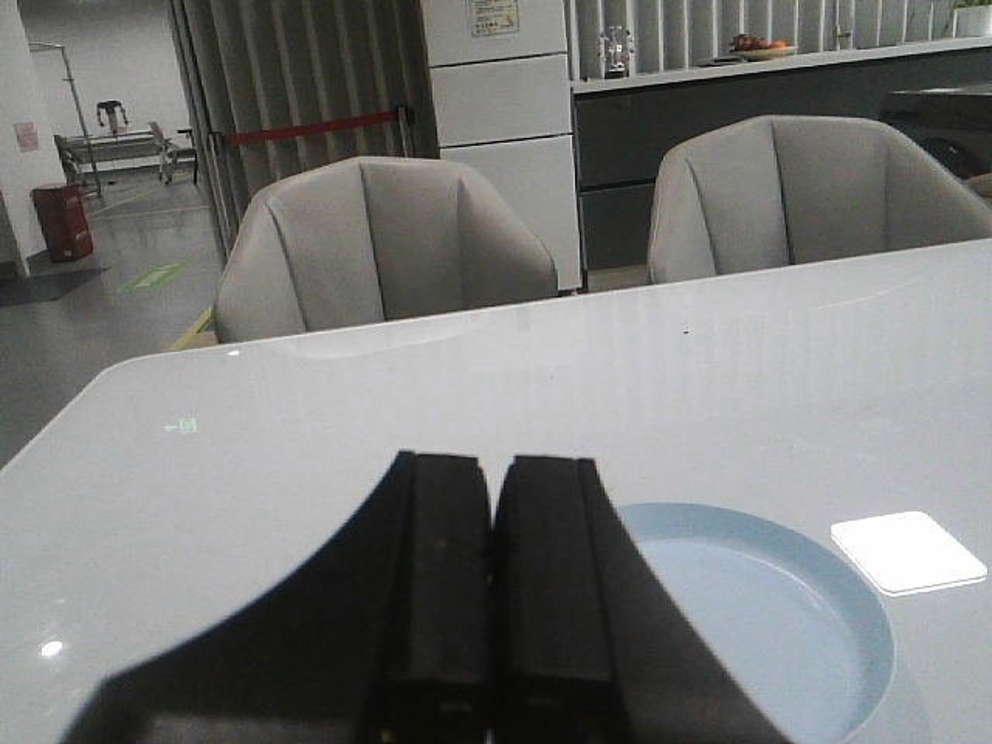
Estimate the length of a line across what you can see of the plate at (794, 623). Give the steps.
Physical span ≈ 14.0 cm
Opposite edges: (697, 505), (870, 715)
Span in the image = √((870 − 697)² + (715 − 505)²) = 272 px
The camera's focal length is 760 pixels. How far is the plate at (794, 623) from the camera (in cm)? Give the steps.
Distance from the camera = focal length × physical span / span in the image = 760 × 14.0 / 272 = 39.1 cm
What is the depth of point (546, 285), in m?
1.096
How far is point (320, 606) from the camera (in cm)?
7.7
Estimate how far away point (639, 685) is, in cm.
7.0
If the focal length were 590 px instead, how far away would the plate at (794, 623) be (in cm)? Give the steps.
Distance from the camera = focal length × physical span / span in the image = 590 × 14.0 / 272 = 30.4 cm
